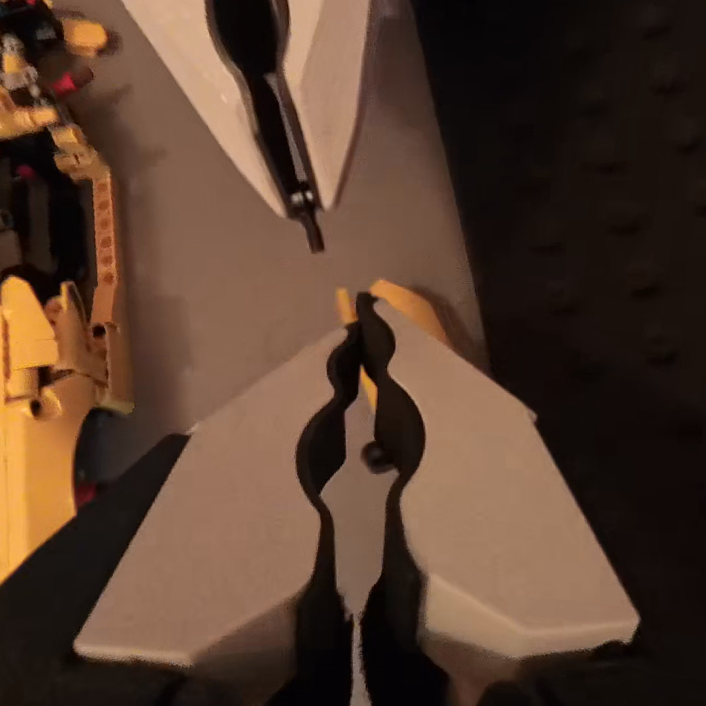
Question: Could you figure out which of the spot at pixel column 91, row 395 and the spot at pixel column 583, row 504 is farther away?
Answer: the spot at pixel column 91, row 395

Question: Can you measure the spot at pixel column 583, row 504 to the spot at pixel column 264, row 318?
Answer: 16.1 cm

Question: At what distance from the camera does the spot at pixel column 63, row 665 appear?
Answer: 6.2 cm

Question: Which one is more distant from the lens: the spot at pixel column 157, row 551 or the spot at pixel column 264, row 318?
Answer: the spot at pixel column 264, row 318

